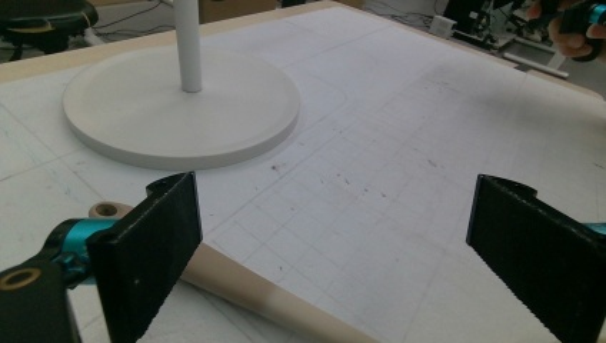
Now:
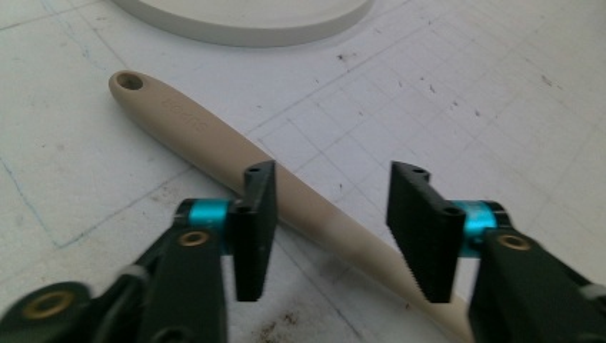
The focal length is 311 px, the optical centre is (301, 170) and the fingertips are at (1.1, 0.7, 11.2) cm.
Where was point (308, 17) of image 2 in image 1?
[245, 142]
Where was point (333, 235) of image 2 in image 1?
[275, 307]
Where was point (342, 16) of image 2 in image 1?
[271, 137]
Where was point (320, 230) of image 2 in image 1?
[264, 304]
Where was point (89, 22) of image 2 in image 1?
[70, 167]
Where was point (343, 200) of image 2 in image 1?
[284, 280]
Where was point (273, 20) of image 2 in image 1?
[218, 148]
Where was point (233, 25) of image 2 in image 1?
[187, 155]
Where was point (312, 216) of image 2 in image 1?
[257, 295]
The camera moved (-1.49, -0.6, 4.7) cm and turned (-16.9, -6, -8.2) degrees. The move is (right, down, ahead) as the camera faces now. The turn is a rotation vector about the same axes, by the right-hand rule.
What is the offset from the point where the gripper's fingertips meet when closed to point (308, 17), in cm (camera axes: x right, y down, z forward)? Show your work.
Match in image 1: (245, 142)
Lens distortion: small
Corrected for the turn = (245, 142) rotated by (16.9, 6, 8.2) degrees = (287, 39)
Disparity in y = 39 − 17 = 22 px
Pixels from centre = 39 − 170 = -131 px
Depth = (focal length × move down − pixels from centre × move ahead) / disparity = (311 × (-0.6) − (-131) × 4.7) / 22 = (-186.6 − (-615.7)) / 22 = 429.1 / 22 = 19.5 cm
Right of the camera = (x − centre x) × depth / focal length = (308 − 301) × 19.5 / 311 = 0.4 cm
Down from the camera = (y − centre y) × depth / focal length = (17 − 170) × 19.5 / 311 = -9.6 cm
From the fingertips = (right, down, depth) − fingertips = (0.4, -9.6, 19.5) − (1.1, 0.7, 11.2) = (-0.7, -10.3, 8.3) cm
Would the fingertips close on that exact spot? no
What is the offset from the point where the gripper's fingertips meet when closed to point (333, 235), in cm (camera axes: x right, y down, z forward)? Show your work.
Match in image 1: (275, 307)
Lens distortion: small
Corrected for the turn = (275, 307) rotated by (16.9, 6, 8.2) degrees = (297, 205)
Disparity in x = 297 − 333 = -36 px
Pixels from centre = 297 − 301 = -4 px
Depth = (focal length × move right − pixels from centre × move ahead) / disparity = (311 × (-1.49) − (-4) × 4.7) / (-36) = (-463.39 − (-18.8)) / (-36) = -444.59 / (-36) = 12.3 cm
Right of the camera = (x − centre x) × depth / focal length = (333 − 301) × 12.3 / 311 = 1.3 cm
Down from the camera = (y − centre y) × depth / focal length = (235 − 170) × 12.3 / 311 = 2.6 cm
From the fingertips = (right, down, depth) − fingertips = (1.3, 2.6, 12.3) − (1.1, 0.7, 11.2) = (0.2, 1.9, 1.1) cm
Would the fingertips close on that exact spot? no
